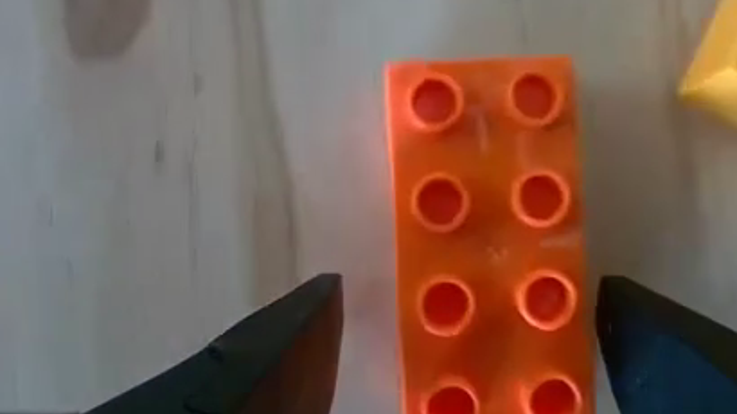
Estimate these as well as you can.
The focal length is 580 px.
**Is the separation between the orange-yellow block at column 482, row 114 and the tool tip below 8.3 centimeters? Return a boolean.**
true

